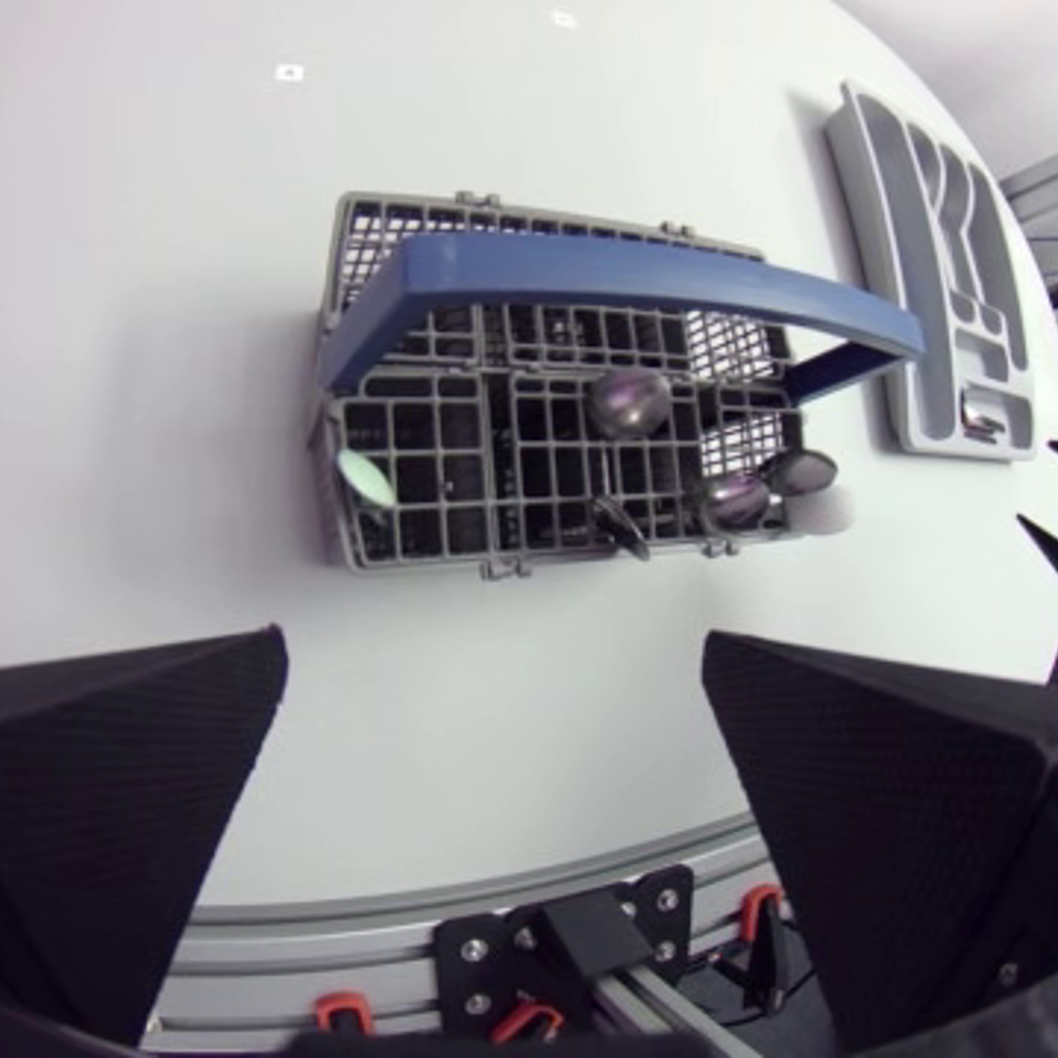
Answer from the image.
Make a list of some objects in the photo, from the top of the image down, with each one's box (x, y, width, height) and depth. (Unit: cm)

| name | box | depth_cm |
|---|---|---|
| gray cutlery tray | [826, 85, 211, 376] | 50.7 |
| metal spoon | [588, 367, 85, 74] | 24.7 |
| metal spoon | [758, 450, 80, 47] | 27.6 |
| metal spoon | [697, 470, 76, 62] | 26.0 |
| metal spoon | [591, 494, 58, 67] | 25.9 |

